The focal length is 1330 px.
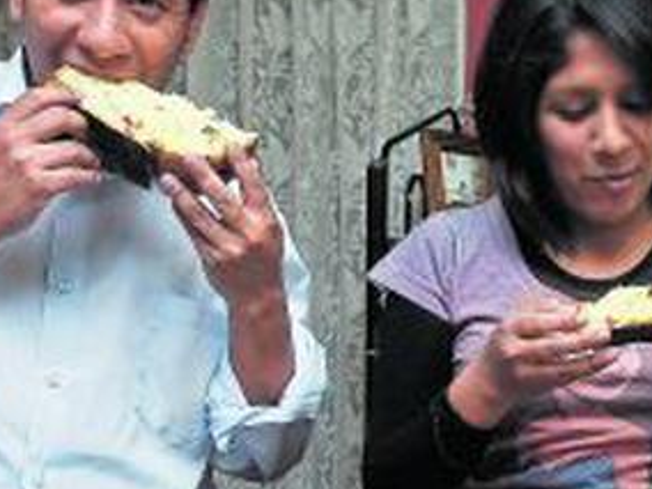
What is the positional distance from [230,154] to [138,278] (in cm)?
21

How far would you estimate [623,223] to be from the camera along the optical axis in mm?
1539

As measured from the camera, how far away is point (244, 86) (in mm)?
4150

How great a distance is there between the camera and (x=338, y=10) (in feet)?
13.2

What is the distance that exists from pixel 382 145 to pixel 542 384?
263 cm

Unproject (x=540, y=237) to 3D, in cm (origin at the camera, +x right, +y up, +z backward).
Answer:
(25, 1, -156)

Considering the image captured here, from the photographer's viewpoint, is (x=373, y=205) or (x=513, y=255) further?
(x=373, y=205)

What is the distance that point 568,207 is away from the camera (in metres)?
1.54

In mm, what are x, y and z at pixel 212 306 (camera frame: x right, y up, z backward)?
(-122, -72, -1551)

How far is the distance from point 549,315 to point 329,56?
2.82 metres

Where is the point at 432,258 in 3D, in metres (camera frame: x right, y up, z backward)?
(0.13, -0.02, -1.57)

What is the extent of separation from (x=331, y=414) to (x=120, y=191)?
245cm

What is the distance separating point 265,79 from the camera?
412cm

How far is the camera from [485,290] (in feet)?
5.01

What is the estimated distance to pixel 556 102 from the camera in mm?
1475

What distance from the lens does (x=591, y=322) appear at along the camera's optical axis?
129 cm

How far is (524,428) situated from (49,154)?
56 centimetres

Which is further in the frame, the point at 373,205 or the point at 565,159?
the point at 373,205

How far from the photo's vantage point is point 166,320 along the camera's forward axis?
1542mm

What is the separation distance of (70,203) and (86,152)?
17 cm
